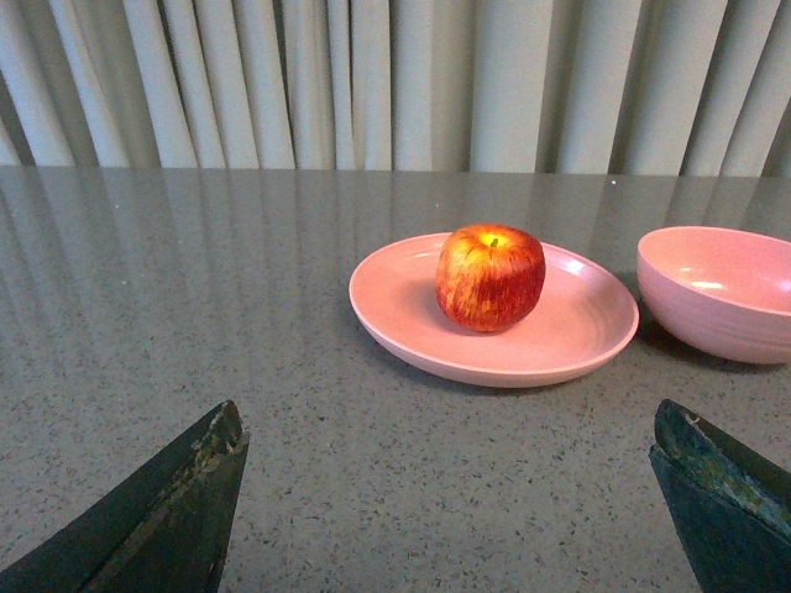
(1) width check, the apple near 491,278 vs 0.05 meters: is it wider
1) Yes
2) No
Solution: 1)
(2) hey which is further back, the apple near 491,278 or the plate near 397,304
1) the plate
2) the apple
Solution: 1)
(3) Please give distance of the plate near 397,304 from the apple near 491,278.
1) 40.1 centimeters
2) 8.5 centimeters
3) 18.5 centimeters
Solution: 2)
